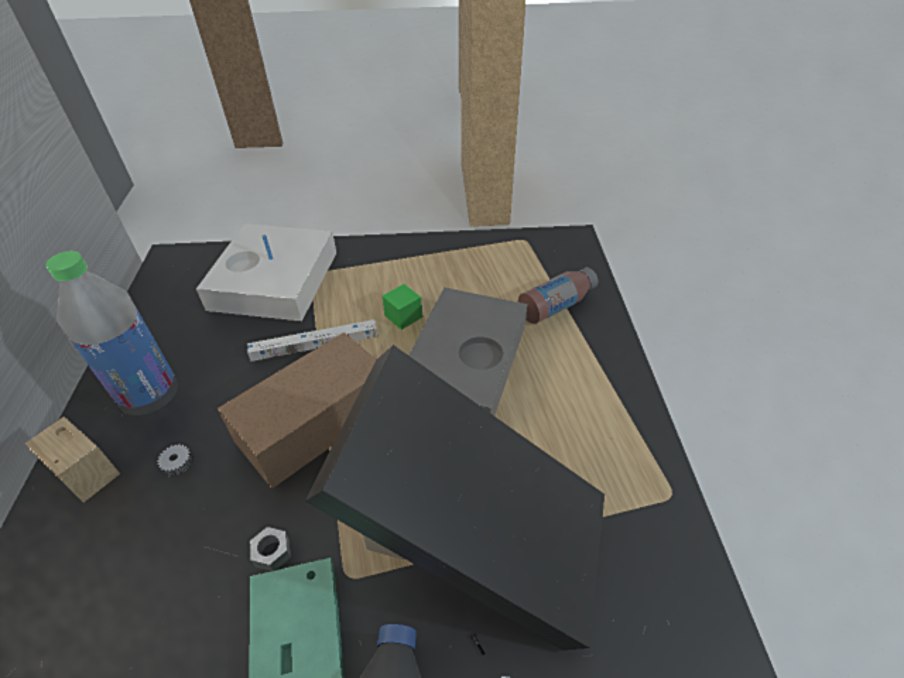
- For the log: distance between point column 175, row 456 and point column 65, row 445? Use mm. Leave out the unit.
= 100
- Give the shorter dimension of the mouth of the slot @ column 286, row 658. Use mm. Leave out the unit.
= 9
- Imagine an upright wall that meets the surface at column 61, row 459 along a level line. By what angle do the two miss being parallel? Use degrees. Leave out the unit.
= 89
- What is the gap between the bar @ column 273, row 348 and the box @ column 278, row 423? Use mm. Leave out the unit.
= 44
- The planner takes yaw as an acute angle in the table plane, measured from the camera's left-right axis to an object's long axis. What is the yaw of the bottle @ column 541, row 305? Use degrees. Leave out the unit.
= 34
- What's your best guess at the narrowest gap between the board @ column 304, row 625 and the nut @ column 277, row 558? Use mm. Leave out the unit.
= 7
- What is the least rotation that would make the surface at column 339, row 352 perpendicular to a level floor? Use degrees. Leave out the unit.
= 90
